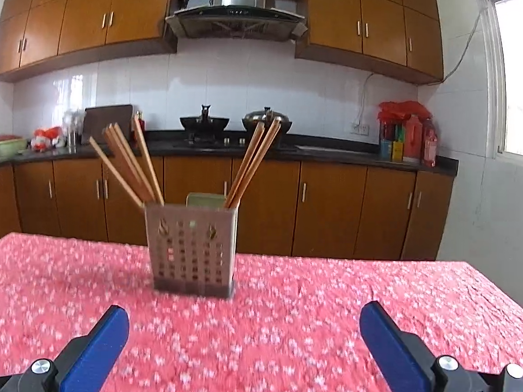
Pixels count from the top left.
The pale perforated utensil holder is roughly 5.1 in across.
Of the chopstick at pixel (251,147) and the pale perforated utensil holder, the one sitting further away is the pale perforated utensil holder.
